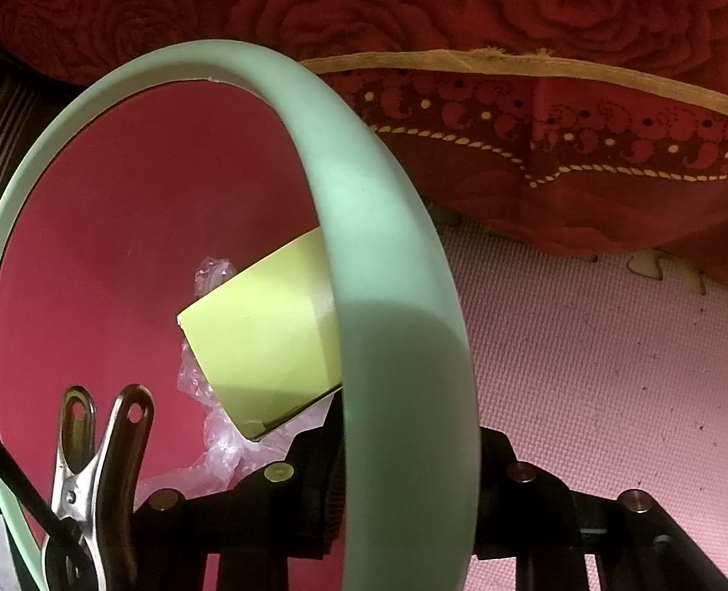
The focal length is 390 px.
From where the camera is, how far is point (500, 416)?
0.231 meters

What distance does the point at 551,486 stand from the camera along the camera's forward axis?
0.233 ft

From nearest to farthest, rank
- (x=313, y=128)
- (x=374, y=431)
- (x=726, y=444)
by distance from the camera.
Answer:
(x=374, y=431) < (x=313, y=128) < (x=726, y=444)

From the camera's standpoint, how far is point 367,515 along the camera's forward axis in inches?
2.23

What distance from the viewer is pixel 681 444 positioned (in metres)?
0.173

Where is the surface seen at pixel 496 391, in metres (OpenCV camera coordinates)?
(0.085, 0.063, 0.235)

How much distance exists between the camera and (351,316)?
0.070 meters

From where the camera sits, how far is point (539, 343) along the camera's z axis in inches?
9.00

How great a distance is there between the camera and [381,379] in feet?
0.213

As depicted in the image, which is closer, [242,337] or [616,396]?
[242,337]

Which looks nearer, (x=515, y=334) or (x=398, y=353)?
(x=398, y=353)

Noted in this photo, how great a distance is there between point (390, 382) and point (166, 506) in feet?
0.197

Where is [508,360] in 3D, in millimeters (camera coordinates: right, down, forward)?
(92, 43, 235)

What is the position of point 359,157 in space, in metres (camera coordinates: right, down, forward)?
(-0.001, -0.030, 0.082)

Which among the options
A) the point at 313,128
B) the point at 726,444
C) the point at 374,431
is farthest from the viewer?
the point at 726,444

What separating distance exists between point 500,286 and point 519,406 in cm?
8.1

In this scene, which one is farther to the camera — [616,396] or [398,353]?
[616,396]

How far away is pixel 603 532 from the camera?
0.198 feet

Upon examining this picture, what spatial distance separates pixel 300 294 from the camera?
10.7cm

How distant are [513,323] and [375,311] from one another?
194 mm

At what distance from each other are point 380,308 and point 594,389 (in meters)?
0.206

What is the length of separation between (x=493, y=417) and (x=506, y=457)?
0.162m
